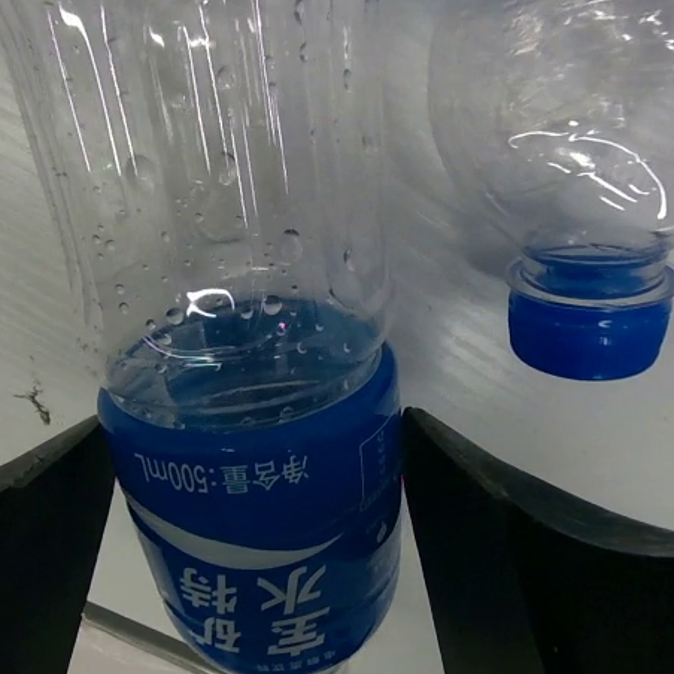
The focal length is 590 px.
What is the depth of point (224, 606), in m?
0.115
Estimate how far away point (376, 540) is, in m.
0.122
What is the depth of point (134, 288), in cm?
15.1
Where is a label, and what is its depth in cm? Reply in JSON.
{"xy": [267, 528], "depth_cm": 10.7}
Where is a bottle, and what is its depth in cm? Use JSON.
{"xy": [202, 118], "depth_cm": 13.0}
